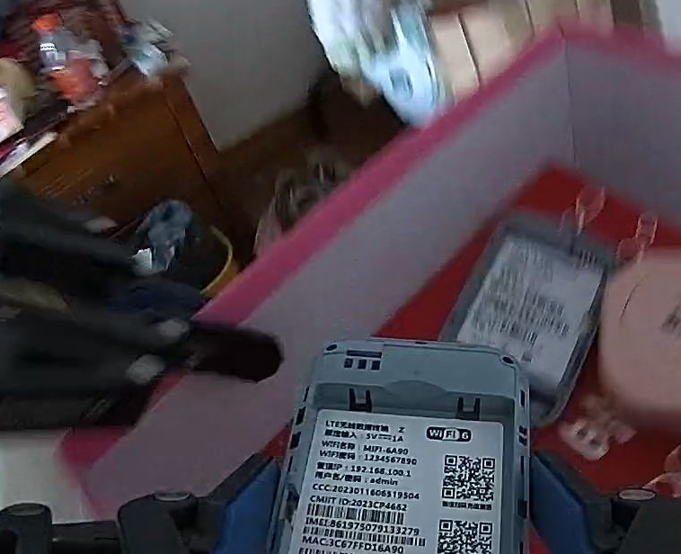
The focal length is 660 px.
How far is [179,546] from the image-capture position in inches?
3.13

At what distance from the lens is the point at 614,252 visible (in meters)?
0.291

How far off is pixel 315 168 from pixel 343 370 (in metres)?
1.368

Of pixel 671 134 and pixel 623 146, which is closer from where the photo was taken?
pixel 671 134

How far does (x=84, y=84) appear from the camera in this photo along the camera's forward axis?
3.395 ft

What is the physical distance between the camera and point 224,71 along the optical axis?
149.3 cm

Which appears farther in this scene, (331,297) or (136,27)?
(136,27)

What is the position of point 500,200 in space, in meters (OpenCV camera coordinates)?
(0.078, -0.038, 0.322)

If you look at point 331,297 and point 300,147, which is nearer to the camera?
point 331,297

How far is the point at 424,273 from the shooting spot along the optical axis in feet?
1.007

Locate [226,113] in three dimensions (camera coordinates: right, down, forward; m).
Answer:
(-0.274, -0.389, 1.556)

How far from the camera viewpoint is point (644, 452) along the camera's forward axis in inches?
9.40

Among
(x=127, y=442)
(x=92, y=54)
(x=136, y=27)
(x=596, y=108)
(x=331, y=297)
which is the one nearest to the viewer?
(x=127, y=442)

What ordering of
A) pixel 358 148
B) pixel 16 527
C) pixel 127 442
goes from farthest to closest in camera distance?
pixel 358 148 → pixel 127 442 → pixel 16 527

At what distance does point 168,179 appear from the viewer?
116.2 centimetres

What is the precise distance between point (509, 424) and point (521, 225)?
19.3 cm

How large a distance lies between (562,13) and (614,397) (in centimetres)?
93.1

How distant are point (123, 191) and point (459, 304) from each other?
3.141 ft

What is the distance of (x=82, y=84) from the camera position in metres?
1.032

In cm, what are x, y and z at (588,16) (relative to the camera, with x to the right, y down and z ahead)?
(40.5, -44.3, 101.2)

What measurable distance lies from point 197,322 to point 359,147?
1461mm

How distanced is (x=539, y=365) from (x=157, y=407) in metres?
0.152

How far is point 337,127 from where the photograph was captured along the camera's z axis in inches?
66.06
